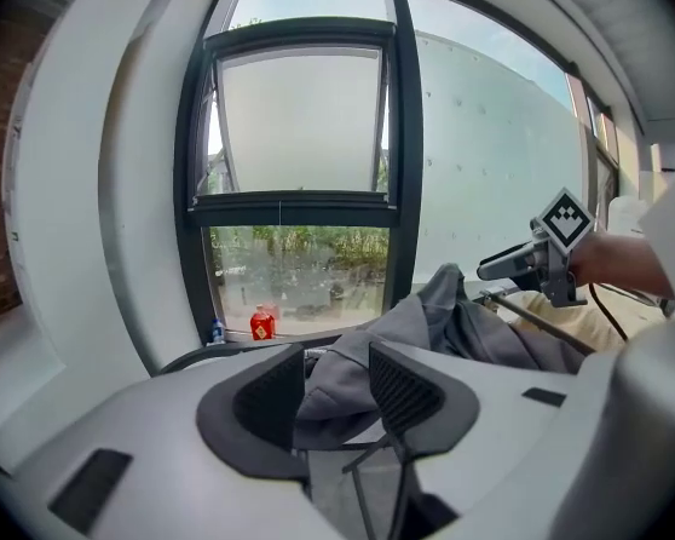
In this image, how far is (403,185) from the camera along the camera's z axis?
0.580 meters

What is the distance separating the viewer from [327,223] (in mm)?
657

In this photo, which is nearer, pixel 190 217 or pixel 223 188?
pixel 190 217

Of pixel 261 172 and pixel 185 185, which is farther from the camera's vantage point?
pixel 261 172

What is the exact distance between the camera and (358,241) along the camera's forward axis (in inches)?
29.85

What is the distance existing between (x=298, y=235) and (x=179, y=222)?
0.515 meters

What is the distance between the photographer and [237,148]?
28.73 inches

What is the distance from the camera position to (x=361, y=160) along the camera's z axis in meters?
0.759

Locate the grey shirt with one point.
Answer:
(344, 371)

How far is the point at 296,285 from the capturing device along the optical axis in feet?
2.769

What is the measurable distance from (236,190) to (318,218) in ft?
1.907

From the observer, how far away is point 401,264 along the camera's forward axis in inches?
26.44

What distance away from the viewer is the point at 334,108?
0.641 metres

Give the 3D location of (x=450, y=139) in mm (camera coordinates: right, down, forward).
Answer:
(492, -556, 601)

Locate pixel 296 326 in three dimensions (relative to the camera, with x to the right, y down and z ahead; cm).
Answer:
(-20.9, 29.4, 92.0)

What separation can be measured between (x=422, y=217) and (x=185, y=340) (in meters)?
1.211

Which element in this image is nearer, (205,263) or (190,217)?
(190,217)

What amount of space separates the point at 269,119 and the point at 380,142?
535 mm
